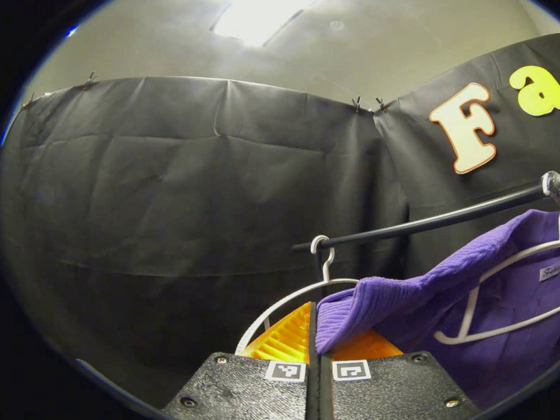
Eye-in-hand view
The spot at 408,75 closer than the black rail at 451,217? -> Nope
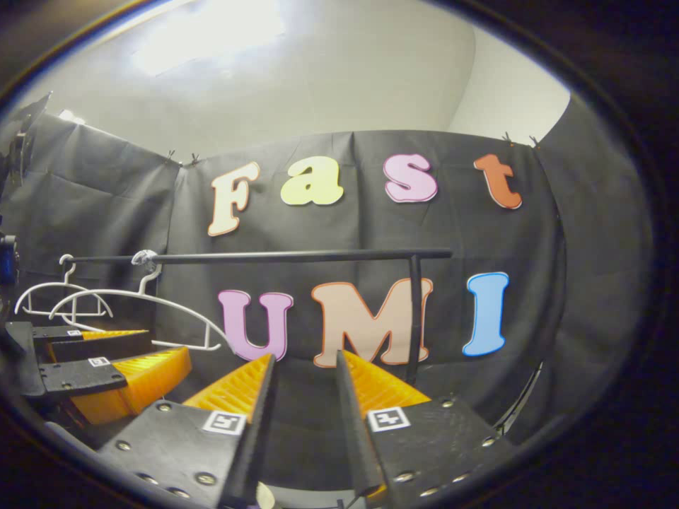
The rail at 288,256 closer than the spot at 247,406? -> Nope
